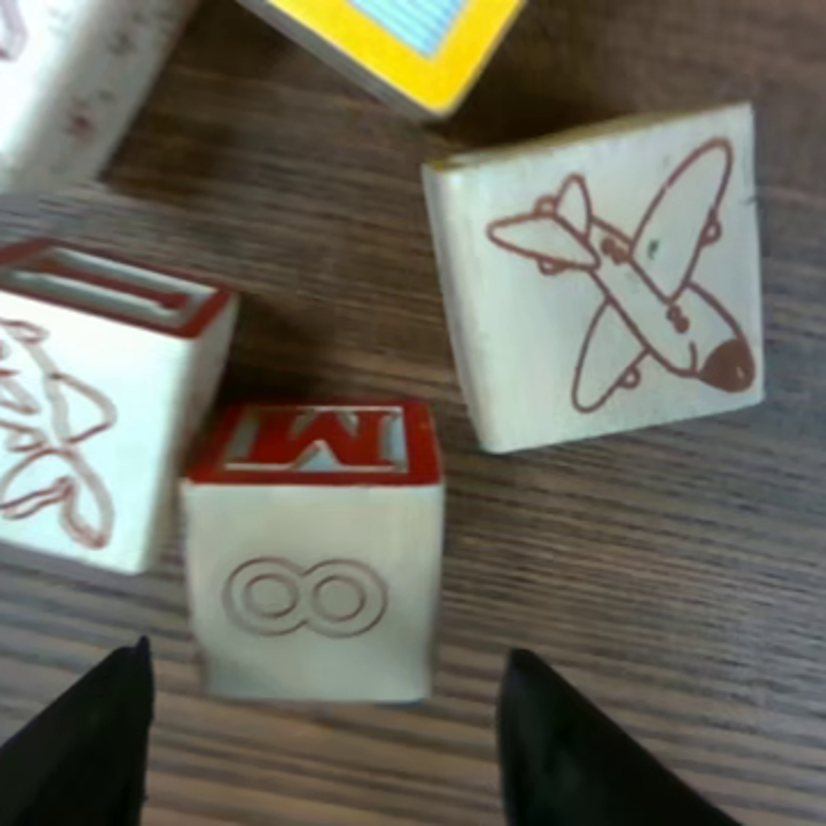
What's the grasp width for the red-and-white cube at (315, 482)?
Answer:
2.9 cm
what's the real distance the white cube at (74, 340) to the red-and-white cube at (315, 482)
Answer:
That's roughly 3.0 cm.
